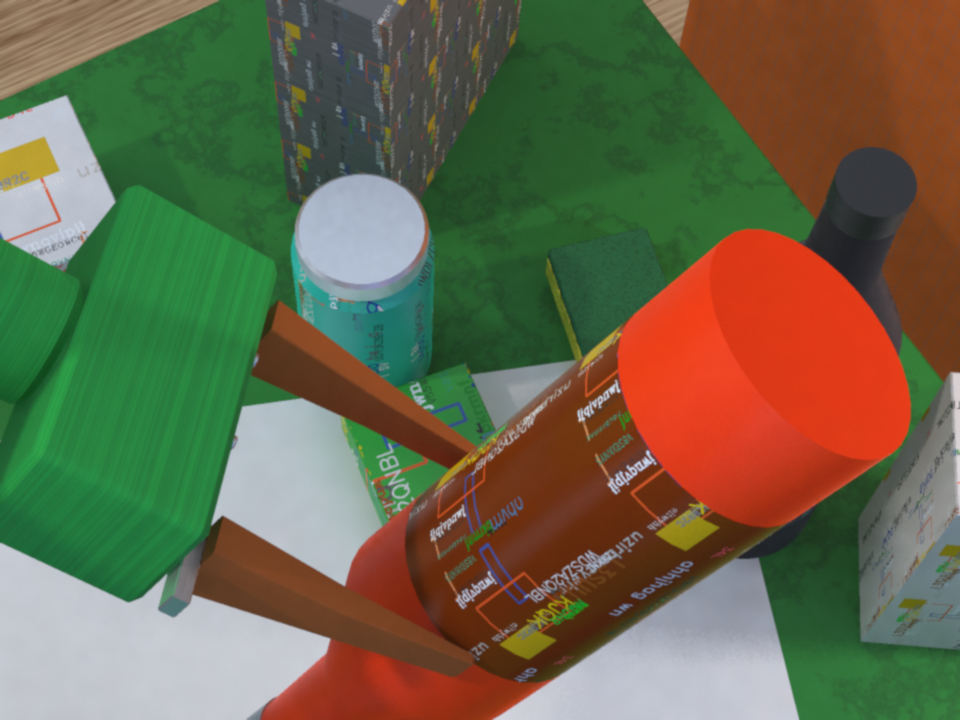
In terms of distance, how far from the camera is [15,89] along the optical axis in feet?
6.401

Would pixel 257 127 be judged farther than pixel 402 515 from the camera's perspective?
Yes

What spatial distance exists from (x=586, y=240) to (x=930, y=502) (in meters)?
0.280

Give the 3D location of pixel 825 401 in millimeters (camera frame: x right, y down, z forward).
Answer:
(95, 11, 494)

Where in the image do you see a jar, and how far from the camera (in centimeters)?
(368,273), 82.4 centimeters

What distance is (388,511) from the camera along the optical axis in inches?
34.92

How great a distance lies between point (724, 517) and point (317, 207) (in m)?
0.379

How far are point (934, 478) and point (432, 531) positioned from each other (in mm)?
296

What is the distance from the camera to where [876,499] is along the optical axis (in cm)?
88.6

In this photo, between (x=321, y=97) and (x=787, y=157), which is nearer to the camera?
(x=321, y=97)

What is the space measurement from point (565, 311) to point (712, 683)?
0.208m

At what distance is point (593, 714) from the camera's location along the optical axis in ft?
2.869

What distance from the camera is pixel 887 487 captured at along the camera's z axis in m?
0.865

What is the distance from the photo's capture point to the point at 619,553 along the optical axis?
525mm

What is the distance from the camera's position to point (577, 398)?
0.526 m

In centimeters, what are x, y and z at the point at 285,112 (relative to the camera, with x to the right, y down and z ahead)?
(-9.9, -12.5, 91.3)

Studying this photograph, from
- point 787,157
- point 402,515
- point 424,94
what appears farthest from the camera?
point 787,157

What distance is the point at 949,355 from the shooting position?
130.2 centimetres
